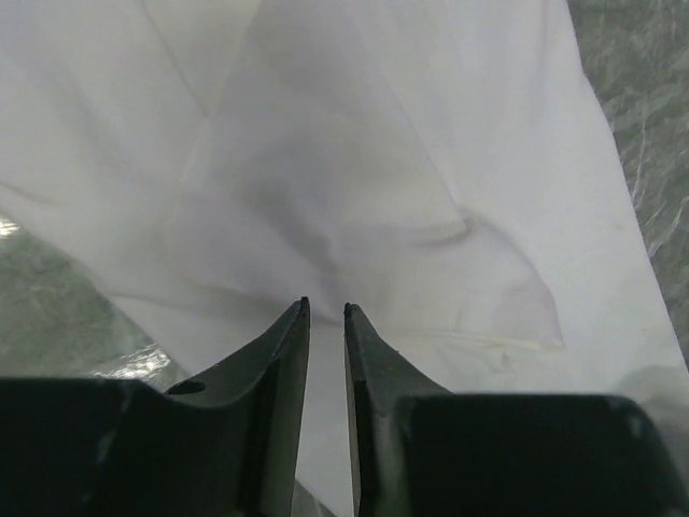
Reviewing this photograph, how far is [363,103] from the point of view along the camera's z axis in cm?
17.1

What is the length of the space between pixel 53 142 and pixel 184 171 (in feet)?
0.140

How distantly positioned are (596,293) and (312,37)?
21.0 centimetres

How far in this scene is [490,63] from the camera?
0.600 ft

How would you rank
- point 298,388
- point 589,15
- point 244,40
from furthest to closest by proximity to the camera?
point 589,15
point 244,40
point 298,388

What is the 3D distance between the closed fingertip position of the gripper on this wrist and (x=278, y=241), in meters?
0.040

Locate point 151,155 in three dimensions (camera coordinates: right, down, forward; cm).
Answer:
(-7.0, -3.8, 15.2)

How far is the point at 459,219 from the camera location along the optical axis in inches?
7.77

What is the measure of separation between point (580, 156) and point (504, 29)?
78 mm

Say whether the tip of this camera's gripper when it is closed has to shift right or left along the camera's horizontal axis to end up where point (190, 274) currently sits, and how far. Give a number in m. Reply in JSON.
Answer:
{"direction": "left", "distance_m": 0.054}

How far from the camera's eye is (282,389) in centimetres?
8.5

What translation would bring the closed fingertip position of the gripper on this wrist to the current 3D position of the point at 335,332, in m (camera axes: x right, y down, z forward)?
(0.002, 0.015, 0.045)

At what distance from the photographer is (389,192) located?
0.598 ft

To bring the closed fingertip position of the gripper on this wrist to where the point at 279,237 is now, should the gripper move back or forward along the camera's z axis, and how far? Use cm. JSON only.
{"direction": "forward", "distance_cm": 2.3}

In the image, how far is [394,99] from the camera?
0.175m

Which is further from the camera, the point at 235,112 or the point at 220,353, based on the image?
the point at 220,353

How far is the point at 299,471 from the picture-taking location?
207mm

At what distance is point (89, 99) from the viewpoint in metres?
0.142

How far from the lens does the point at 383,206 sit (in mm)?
183

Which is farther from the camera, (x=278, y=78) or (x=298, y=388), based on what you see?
(x=278, y=78)

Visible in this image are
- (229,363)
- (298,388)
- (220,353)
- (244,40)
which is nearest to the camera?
(229,363)

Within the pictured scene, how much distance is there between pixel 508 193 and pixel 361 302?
9.0cm

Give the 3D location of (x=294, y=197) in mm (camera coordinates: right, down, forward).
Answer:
(-19, -26, 169)

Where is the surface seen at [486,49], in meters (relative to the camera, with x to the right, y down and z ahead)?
(0.062, -0.092, 0.181)

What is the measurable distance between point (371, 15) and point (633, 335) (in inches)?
9.67

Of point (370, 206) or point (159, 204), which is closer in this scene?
point (159, 204)

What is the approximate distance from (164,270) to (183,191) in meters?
0.032
